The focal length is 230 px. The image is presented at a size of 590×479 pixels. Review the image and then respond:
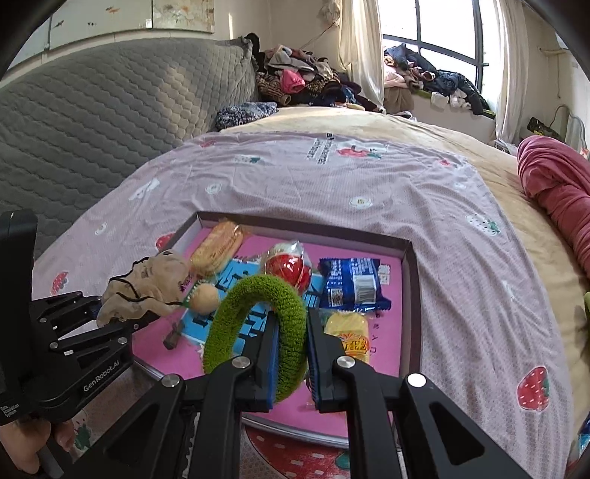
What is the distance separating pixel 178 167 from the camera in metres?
0.544

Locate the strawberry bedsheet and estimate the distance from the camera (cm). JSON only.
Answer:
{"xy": [334, 183], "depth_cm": 40.9}

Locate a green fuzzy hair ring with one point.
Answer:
(259, 326)

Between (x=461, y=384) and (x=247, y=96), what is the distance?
5.222ft

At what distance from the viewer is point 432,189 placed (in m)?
0.395

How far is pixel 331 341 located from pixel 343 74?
2421mm

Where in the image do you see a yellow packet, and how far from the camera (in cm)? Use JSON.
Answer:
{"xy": [347, 335], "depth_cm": 17.4}

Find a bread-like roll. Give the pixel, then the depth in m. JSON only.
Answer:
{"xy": [218, 245], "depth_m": 0.268}

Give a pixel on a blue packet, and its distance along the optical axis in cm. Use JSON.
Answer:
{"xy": [353, 283], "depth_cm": 21.6}

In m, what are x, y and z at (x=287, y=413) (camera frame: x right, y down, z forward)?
(-0.006, 0.139, 0.147)

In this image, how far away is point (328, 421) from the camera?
13.9 centimetres

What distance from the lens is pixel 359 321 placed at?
18.3cm

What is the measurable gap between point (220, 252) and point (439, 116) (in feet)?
8.874

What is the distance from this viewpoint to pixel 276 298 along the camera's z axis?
115 millimetres

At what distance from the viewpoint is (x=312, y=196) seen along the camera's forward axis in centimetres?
37.7

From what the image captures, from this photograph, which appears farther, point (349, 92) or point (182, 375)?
point (349, 92)

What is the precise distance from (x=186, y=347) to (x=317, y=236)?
202 mm

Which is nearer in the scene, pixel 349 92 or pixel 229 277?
pixel 229 277

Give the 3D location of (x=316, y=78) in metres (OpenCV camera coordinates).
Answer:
(0.157, -1.214, 1.413)

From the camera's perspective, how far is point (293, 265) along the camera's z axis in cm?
20.8

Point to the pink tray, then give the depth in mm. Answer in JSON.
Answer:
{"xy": [407, 296], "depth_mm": 218}

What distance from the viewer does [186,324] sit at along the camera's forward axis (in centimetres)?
21.6

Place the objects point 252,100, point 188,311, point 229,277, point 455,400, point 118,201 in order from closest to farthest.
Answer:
point 455,400, point 188,311, point 229,277, point 118,201, point 252,100
